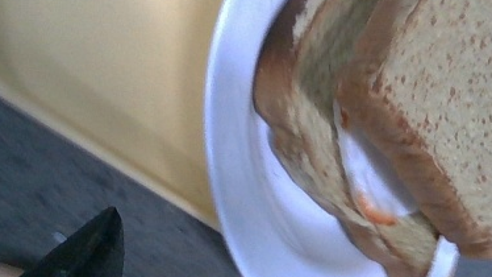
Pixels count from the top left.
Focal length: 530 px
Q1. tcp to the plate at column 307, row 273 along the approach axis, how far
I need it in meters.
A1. 0.081 metres

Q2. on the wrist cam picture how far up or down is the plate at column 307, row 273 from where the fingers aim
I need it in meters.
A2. 0.088 metres down

